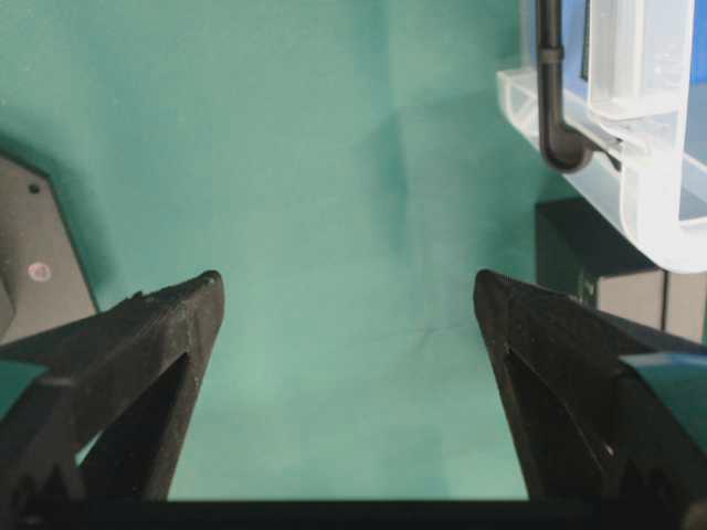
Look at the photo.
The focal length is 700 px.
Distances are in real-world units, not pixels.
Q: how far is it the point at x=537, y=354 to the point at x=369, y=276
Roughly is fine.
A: 30 centimeters.
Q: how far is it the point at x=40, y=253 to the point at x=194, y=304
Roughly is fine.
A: 26 centimeters.
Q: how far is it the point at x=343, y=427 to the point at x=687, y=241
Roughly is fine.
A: 28 centimeters.
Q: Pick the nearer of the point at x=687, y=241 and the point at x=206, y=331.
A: The point at x=206, y=331.
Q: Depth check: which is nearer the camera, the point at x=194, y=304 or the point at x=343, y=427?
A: The point at x=194, y=304.
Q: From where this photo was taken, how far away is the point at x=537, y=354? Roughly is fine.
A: 12 centimeters.
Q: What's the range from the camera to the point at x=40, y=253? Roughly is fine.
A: 37 centimeters.
